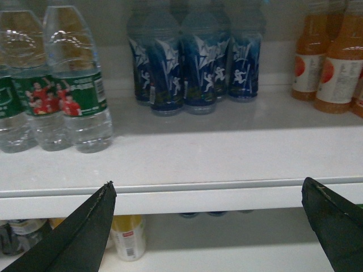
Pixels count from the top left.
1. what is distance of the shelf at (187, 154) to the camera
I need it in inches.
13.5 in.
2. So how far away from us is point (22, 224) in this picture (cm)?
44.5 cm.
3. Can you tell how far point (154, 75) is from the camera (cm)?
42.4 cm.
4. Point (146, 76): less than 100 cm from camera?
Yes.
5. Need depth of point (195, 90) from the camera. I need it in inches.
17.3 in.
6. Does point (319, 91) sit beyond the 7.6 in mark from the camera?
Yes.
